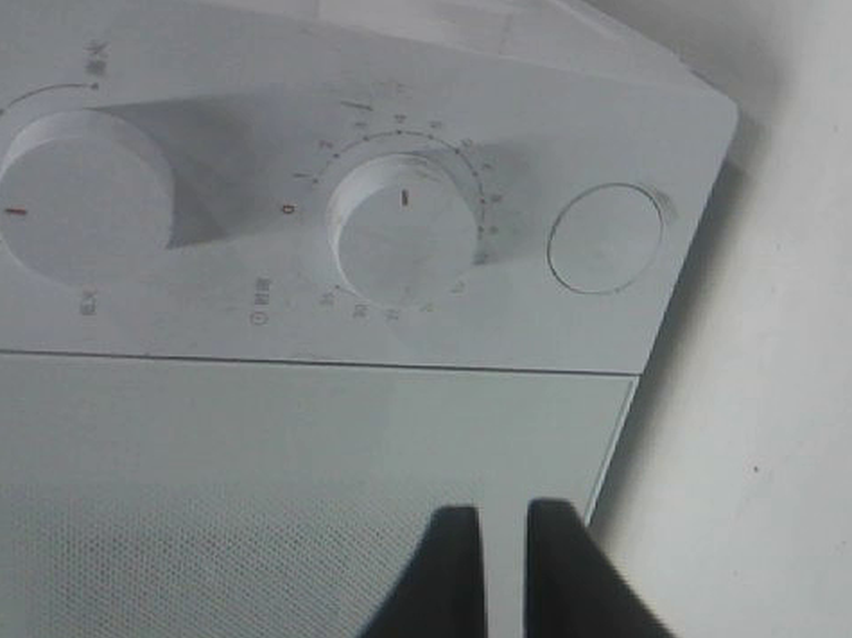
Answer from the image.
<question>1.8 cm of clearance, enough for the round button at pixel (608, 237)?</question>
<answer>No.</answer>
